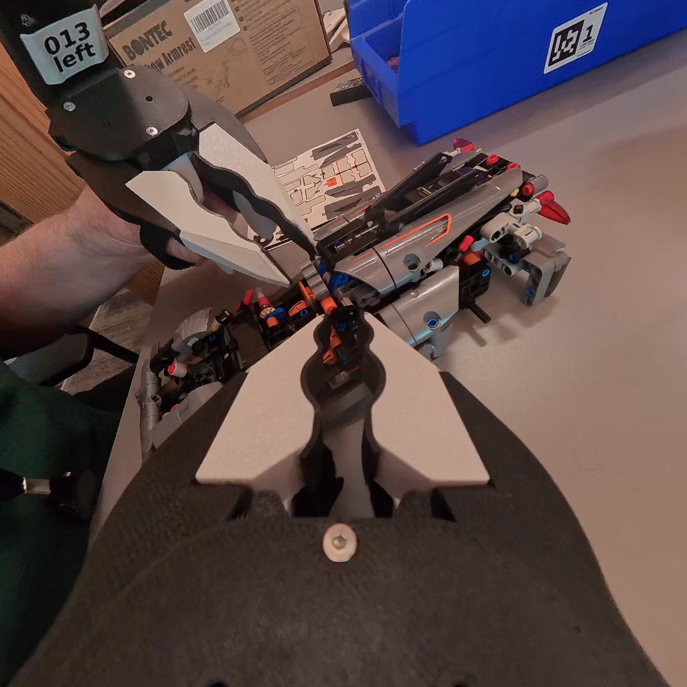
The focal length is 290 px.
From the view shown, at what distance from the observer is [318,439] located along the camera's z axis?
0.07 metres

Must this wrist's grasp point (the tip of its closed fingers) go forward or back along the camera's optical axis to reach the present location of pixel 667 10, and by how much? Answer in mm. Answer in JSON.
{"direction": "forward", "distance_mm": 82}

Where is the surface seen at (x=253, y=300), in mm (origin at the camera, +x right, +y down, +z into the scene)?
(-80, -38, 255)

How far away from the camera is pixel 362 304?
6.15 inches

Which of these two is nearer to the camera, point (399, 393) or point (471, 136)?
point (399, 393)

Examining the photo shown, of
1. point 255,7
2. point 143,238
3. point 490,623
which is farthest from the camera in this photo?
point 255,7

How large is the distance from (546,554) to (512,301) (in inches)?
6.18

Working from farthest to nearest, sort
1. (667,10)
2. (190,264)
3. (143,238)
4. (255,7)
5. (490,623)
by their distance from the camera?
1. (255,7)
2. (667,10)
3. (190,264)
4. (143,238)
5. (490,623)

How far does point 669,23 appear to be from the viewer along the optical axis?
24.3cm

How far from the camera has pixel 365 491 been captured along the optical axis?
0.498 ft

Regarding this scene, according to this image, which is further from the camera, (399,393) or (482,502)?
(399,393)

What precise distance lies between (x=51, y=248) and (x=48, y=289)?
0.05 m

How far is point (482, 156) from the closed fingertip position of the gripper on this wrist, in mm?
116

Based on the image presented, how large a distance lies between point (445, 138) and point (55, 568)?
44.6 centimetres

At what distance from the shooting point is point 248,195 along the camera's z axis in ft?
0.60

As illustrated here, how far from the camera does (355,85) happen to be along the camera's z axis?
383mm

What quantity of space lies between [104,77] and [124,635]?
0.26m

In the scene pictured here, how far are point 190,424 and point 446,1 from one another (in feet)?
1.02

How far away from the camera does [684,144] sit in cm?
19.3

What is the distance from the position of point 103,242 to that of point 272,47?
43.3 centimetres

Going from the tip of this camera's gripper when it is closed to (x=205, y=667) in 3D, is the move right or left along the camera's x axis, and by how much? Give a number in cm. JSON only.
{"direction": "left", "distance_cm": 1.8}

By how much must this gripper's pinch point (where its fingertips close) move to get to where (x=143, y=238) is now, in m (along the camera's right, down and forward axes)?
(-0.124, -0.050, 0.025)

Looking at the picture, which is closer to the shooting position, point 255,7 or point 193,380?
point 193,380

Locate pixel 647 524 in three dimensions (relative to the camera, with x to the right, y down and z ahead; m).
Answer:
(0.120, 0.071, 0.113)

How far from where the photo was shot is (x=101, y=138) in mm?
159

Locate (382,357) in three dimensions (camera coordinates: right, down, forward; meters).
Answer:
(0.014, 0.005, 0.101)

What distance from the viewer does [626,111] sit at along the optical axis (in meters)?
0.23
